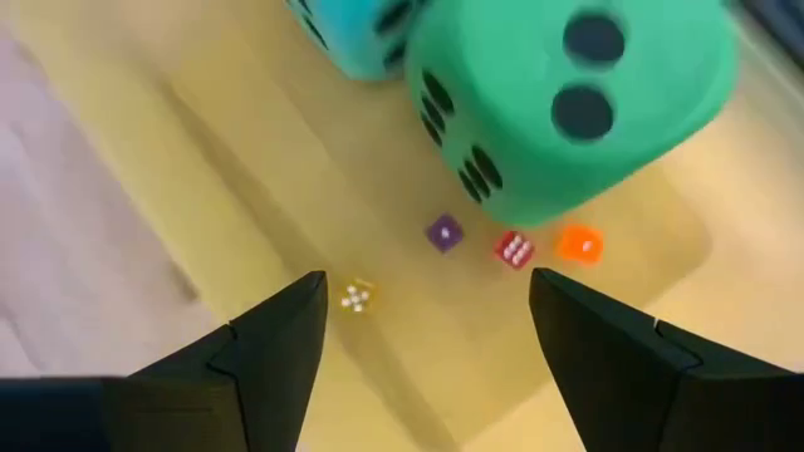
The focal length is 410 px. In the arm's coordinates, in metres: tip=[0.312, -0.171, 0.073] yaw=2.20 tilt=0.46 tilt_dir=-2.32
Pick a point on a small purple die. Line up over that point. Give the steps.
Small purple die: pixel (445, 232)
Going straight down, the gripper lands at: (439, 282)
Error right in the image ~ 0.003 m
Error up in the image ~ 0.023 m
Image right, in the arm's axes = (cos(yaw), sin(yaw)) = (cos(2.20), sin(2.20)) = (-0.589, 0.808)
Image up, in the arm's axes = (-sin(yaw), cos(yaw)) = (-0.808, -0.589)
Move = error right * image right + error up * image up = 0.003 * (-0.589, 0.808) + 0.023 * (-0.808, -0.589) = (-0.020, -0.011) m
Target = tip + move = (0.312, -0.171) + (-0.020, -0.011) = (0.292, -0.182) m
Distance to move = sqrt((-0.020)**2 + (-0.011)**2) = 0.023 m
Lined up before moving (within 0.02 m)? 0.023 >= 0.02, so no
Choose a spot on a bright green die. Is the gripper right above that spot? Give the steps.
Bright green die: pixel (565, 87)
Going straight down, the gripper lands at: (439, 282)
Error right in the image ~ 0.033 m
Error up in the image ~ 0.055 m
Image right, in the arm's axes = (cos(yaw), sin(yaw)) = (cos(2.20), sin(2.20)) = (-0.589, 0.808)
Image up, in the arm's axes = (-sin(yaw), cos(yaw)) = (-0.808, -0.589)
Move = error right * image right + error up * image up = 0.033 * (-0.589, 0.808) + 0.055 * (-0.808, -0.589) = (-0.064, -0.006) m
Target = tip + move = (0.312, -0.171) + (-0.064, -0.006) = (0.248, -0.177) m
Distance to move = sqrt((-0.064)**2 + (-0.006)**2) = 0.064 m
Lined up (within 0.02 m)? 0.064 >= 0.02, so no
